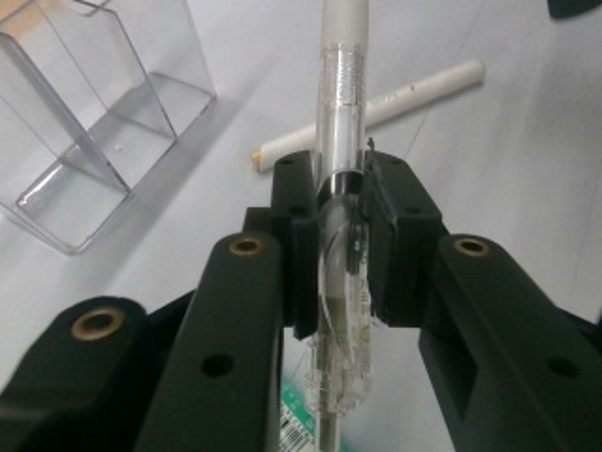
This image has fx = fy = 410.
Query: distance from camera to the spot at <550, 172>, in cm?
Result: 20.6 cm.
Query: Find which of the spot at <593, 343> and the spot at <264, 49> lies farther from the camera.
Result: The spot at <264, 49>.
Query: Work out how far the spot at <495, 34> is from the camera's viewpoint. Answer in cm.
Result: 26.6 cm.
Query: Am I right that the spot at <14, 85> is closer to the camera than the spot at <586, 281>, or not? Answer yes or no.
Result: Yes.
Query: Estimate depth: the spot at <506, 379>. Answer in cm.
Result: 5.4 cm.
